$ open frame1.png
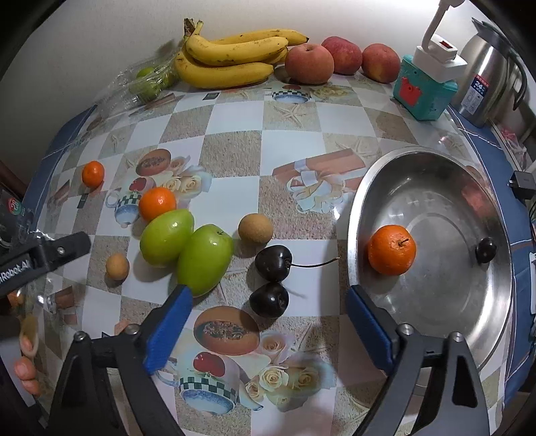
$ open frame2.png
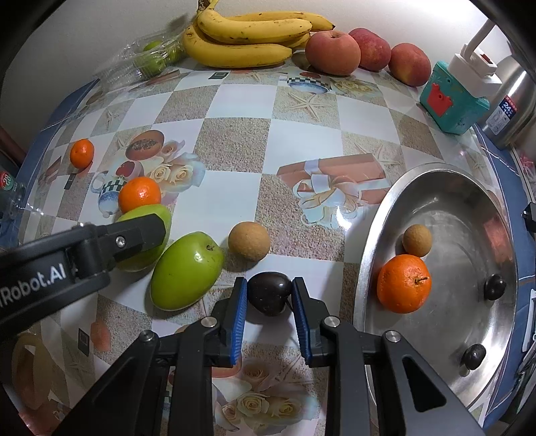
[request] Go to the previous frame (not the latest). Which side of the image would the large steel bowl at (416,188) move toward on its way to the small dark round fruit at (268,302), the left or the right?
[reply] left
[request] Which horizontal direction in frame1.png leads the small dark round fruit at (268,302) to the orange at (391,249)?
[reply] right
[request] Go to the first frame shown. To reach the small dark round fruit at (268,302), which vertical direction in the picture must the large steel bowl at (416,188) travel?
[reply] down
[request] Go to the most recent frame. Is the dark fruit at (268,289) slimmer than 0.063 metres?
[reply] Yep
